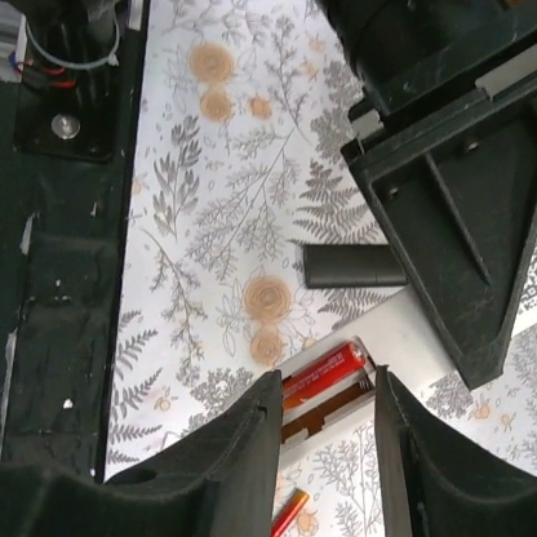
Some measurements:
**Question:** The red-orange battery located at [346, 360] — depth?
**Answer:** 0.18 meters

